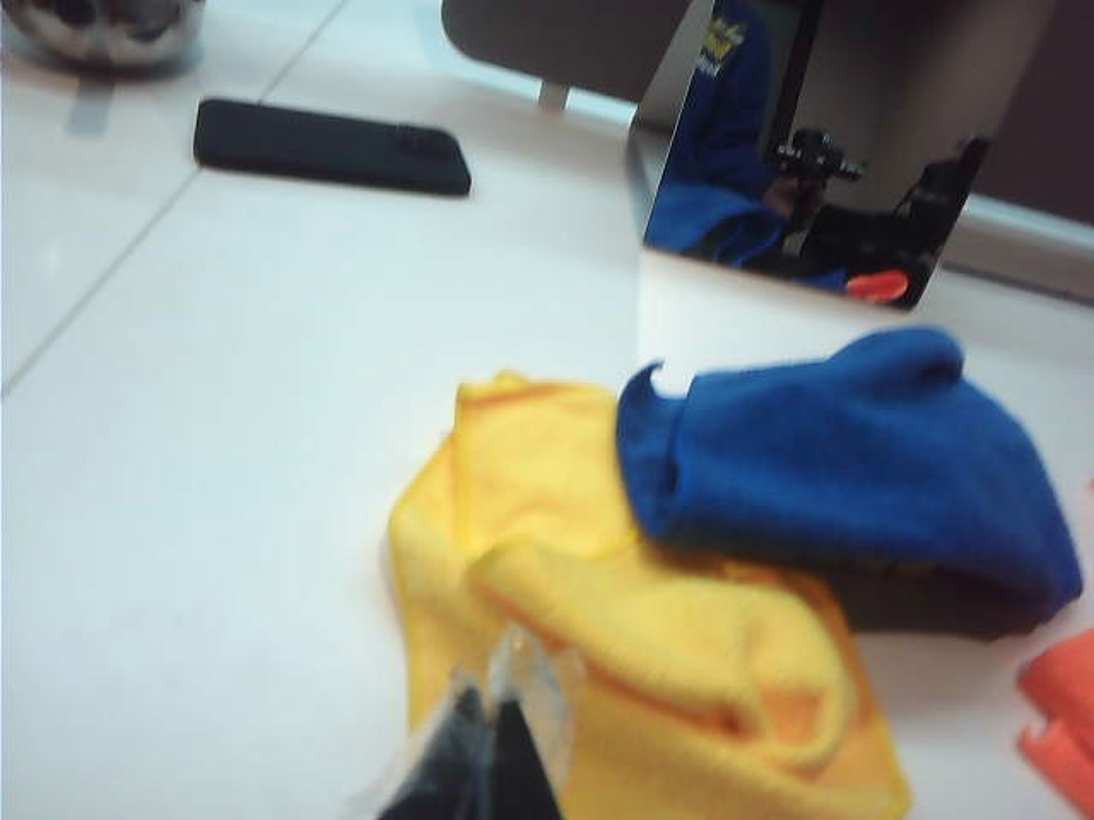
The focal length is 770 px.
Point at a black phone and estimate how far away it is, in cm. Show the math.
Position in the image: (236, 135)
Edge pixels: (195, 129), (466, 167)
Size in pixels = sqrt((466 - 195)**2 + (167 - 129)**2) = 274 px
True size ~ 16.1 cm
Distance from the camera = focal length * true size / size in pixels = 770 * 16.1 / 274 = 45.2 cm
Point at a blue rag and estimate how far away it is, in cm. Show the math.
Position in the image: (864, 465)
Edge pixels: (827, 361), (866, 628)
Size in pixels = sqrt((866 - 827)**2 + (628 - 361)**2) = 270 px
True size ~ 10.9 cm
Distance from the camera = focal length * true size / size in pixels = 770 * 10.9 / 270 = 31.1 cm
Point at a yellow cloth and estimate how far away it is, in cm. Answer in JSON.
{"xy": [727, 704], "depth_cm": 20.8}
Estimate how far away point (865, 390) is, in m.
0.307
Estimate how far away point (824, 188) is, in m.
0.508
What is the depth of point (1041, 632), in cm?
33.3
